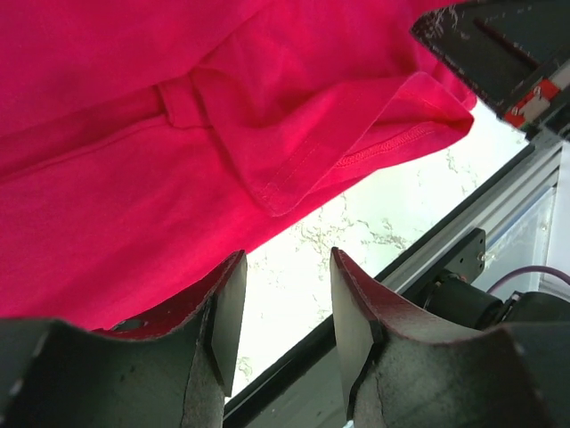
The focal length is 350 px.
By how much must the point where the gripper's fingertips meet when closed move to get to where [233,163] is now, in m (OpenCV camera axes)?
(-0.027, -0.045, 0.029)

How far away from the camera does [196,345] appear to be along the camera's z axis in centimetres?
7.3

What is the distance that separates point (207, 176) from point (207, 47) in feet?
0.206

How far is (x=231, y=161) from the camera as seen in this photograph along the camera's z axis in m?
0.191

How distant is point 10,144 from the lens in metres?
0.136

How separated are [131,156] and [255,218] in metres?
0.079

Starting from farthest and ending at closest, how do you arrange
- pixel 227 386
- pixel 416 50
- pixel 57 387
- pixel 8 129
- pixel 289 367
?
pixel 289 367
pixel 416 50
pixel 8 129
pixel 227 386
pixel 57 387

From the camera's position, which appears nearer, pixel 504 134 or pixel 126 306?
pixel 126 306

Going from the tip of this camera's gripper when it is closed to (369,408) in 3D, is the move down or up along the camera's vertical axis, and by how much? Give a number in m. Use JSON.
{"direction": "down", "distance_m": 0.025}

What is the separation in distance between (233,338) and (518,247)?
0.518 m

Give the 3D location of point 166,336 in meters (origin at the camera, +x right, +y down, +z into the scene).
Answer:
(-0.021, 0.021, 0.059)

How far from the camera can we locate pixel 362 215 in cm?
28.2

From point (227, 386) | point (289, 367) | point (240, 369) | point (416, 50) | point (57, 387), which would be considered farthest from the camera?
point (289, 367)

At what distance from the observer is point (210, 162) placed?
0.186m

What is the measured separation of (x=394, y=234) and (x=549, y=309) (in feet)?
0.447

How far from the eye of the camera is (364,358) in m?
0.082

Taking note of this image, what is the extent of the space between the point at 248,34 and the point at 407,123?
124 millimetres

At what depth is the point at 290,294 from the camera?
264 millimetres

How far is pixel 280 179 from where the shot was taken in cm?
19.1

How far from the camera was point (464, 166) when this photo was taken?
35.1 cm

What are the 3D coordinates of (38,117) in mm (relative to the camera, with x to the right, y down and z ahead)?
(-100, -39, 137)

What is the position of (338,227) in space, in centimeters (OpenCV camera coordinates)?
(3.8, 1.0, 27.1)

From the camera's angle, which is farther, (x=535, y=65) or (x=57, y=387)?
(x=535, y=65)

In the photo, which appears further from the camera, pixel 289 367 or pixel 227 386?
pixel 289 367

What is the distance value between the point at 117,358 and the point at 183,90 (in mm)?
145

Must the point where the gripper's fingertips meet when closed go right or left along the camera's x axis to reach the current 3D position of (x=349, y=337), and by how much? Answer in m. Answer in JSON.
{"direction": "right", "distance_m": 0.019}

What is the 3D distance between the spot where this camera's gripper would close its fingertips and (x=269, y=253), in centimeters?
9.1
